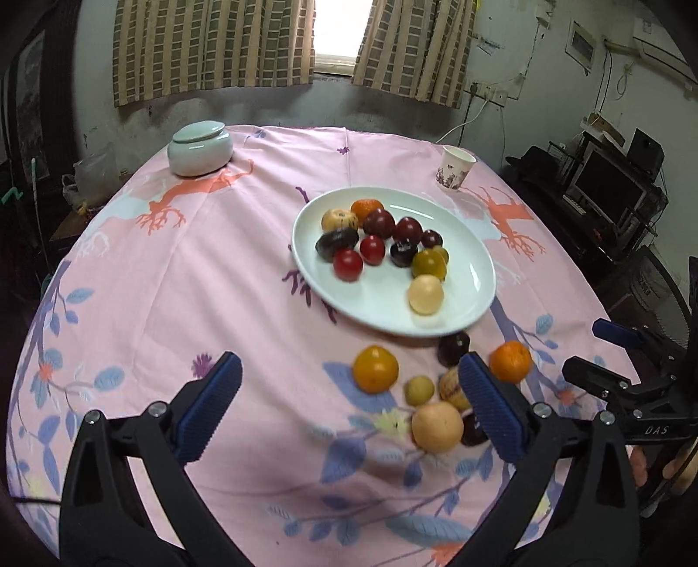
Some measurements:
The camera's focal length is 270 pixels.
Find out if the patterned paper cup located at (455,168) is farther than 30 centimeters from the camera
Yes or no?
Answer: Yes.
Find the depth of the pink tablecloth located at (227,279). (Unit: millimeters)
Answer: 277 millimeters or so.
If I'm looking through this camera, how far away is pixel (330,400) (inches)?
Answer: The camera is 8.2 inches from pixel (330,400).
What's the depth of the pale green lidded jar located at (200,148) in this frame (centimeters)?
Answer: Maybe 39.0 centimeters.
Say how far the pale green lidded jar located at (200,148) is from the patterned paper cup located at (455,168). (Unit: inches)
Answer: That's roughly 18.9 inches.
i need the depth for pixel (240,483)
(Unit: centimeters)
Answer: It's roughly 14.5 centimeters from the lens.
